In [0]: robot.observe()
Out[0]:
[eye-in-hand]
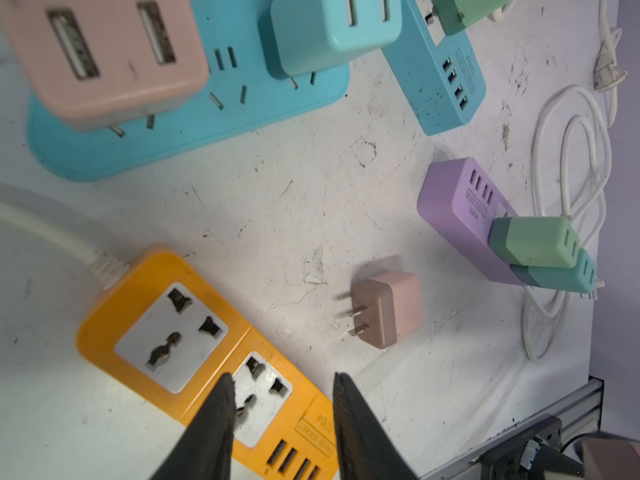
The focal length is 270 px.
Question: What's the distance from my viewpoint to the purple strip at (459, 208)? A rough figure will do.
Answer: 0.23 metres

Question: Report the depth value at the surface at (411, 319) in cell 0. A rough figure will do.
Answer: 0.21 metres

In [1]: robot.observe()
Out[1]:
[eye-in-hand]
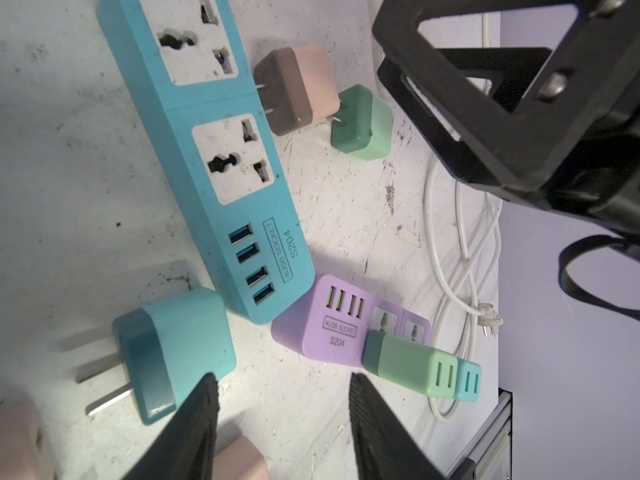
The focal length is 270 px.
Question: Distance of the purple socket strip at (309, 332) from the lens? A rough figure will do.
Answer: 0.16 metres

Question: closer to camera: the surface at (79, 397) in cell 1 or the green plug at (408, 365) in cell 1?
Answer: the surface at (79, 397) in cell 1

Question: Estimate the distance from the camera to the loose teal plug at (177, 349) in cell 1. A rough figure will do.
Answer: 0.11 metres

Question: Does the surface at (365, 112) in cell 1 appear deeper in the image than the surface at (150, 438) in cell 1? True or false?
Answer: true

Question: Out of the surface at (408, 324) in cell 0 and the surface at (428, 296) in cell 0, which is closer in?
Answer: the surface at (408, 324) in cell 0

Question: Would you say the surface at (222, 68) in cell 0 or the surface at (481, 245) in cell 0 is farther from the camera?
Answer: the surface at (481, 245) in cell 0

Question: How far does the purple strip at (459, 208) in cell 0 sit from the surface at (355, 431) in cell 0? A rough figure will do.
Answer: 0.20 metres

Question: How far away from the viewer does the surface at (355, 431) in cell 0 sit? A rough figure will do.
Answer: 0.07 metres

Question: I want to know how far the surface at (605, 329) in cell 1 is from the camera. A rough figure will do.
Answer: 0.49 metres

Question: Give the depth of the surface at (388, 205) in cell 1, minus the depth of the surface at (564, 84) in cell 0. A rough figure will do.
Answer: -0.14 metres

